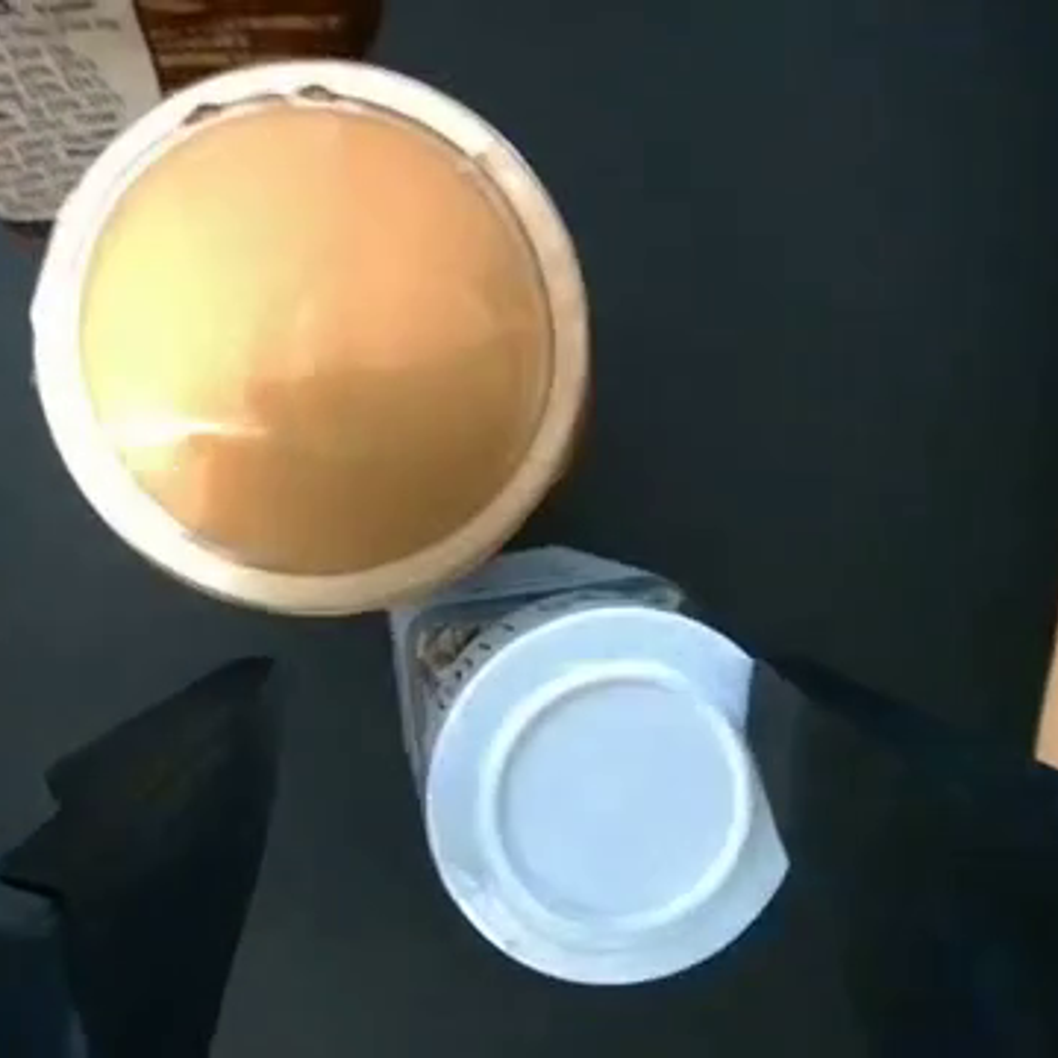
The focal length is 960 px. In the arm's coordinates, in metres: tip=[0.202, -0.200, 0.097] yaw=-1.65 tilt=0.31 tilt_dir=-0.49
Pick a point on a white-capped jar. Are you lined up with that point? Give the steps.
White-capped jar: at (601, 780)
Where the gripper would land: (504, 704)
Offset right in the picture ≈ 0.009 m
Offset up in the picture ≈ -0.007 m
Picture right, in the arm's axes = (cos(yaw), sin(yaw)) = (cos(-1.65), sin(-1.65)) = (-0.079, -0.997)
Picture up, in the arm's axes = (-sin(yaw), cos(yaw)) = (0.997, -0.079)
Move = offset right × picture right + offset up × picture up = 0.009 × (-0.079, -0.997) + (-0.007) × (0.997, -0.079) = (-0.008, -0.008) m
Target = tip + move = (0.202, -0.200) + (-0.008, -0.008) = (0.194, -0.208) m
Distance to move = √((-0.008)² + (-0.008)²) = 0.011 m
Lined up (within 0.02 m)? 0.011 < 0.02, so yes
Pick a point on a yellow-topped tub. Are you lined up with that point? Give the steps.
Yellow-topped tub: at (312, 324)
Where the gripper would land: (504, 704)
Offset right in the picture ≈ -0.021 m
Offset up in the picture ≈ 0.042 m
Picture right, in the arm's axes = (cos(yaw), sin(yaw)) = (cos(-1.65), sin(-1.65)) = (-0.079, -0.997)
Picture up, in the arm's axes = (-sin(yaw), cos(yaw)) = (0.997, -0.079)
Move = offset right × picture right + offset up × picture up = -0.021 × (-0.079, -0.997) + 0.042 × (0.997, -0.079) = (0.044, 0.018) m
Target = tip + move = (0.202, -0.200) + (0.044, 0.018) = (0.246, -0.182) m
Distance to move = √(0.044² + 0.018²) = 0.048 m
Lined up (within 0.02 m)? 0.048 ≥ 0.02, so no
